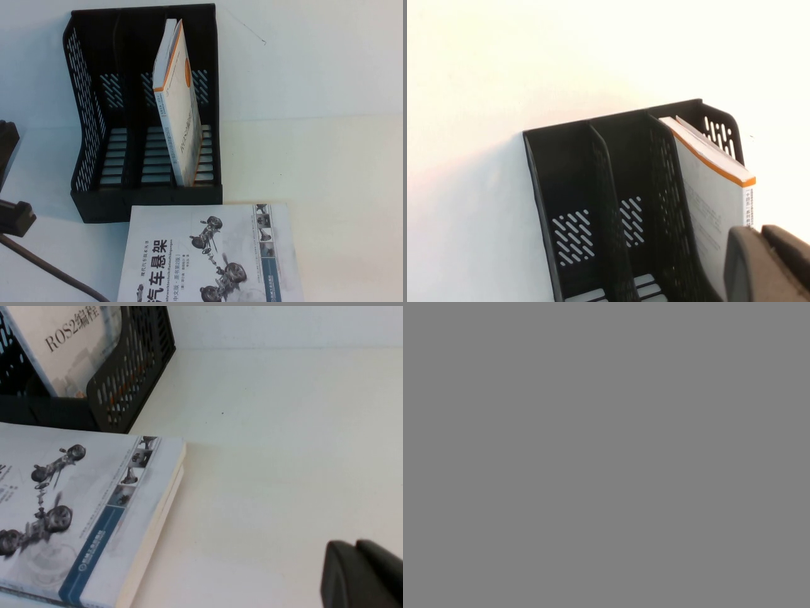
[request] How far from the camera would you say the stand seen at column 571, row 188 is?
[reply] About 54.5 cm.
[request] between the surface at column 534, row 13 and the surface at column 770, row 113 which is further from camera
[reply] The surface at column 770, row 113, by depth.
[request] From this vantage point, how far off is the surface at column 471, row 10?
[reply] Roughly 44.0 cm.
